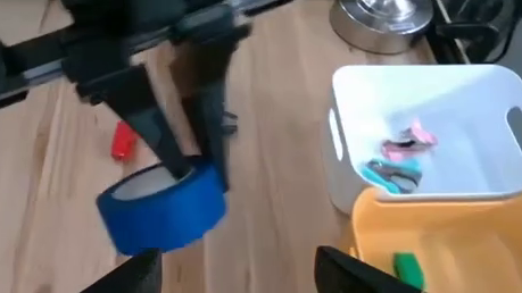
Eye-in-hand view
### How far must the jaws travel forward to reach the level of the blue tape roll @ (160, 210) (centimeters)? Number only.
5.0

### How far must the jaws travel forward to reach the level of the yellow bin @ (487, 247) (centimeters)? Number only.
23.2

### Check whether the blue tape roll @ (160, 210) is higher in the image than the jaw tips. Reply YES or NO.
YES

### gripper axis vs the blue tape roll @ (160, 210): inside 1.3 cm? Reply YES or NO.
NO

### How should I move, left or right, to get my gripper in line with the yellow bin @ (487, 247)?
right

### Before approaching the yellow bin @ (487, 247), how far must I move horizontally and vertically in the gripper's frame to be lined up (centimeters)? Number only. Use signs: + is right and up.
(27.1, -12.2)

